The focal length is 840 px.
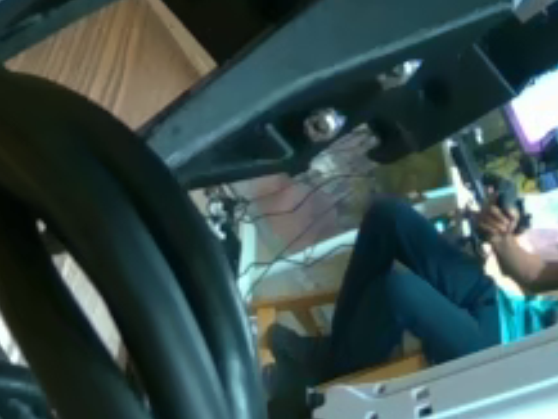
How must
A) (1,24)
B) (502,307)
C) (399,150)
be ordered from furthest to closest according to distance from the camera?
1. (502,307)
2. (399,150)
3. (1,24)

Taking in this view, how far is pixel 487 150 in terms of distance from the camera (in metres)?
2.445

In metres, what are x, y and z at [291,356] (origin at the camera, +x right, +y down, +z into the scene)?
(0.029, 0.352, 2.045)

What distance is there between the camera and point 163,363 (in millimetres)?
62

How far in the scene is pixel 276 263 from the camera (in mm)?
2626

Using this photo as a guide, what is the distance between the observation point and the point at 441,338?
173.3 cm

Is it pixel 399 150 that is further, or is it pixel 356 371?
pixel 356 371

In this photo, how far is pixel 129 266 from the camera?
0.209 ft

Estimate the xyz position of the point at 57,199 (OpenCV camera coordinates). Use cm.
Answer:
(-1.8, -0.1, 6.6)

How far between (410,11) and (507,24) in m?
0.044

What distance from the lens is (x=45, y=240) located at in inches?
2.81

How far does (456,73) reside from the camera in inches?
6.61

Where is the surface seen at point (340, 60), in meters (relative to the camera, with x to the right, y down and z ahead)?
(0.009, -0.022, 0.120)

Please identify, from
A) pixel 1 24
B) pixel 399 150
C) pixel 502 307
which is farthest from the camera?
pixel 502 307

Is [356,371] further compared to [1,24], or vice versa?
[356,371]

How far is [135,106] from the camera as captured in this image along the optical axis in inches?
30.07

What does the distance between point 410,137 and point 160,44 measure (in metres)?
0.718

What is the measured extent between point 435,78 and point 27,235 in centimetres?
11.7

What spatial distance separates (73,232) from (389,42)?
71mm

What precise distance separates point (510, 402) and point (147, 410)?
1.279ft

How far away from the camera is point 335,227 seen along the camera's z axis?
106.02 inches
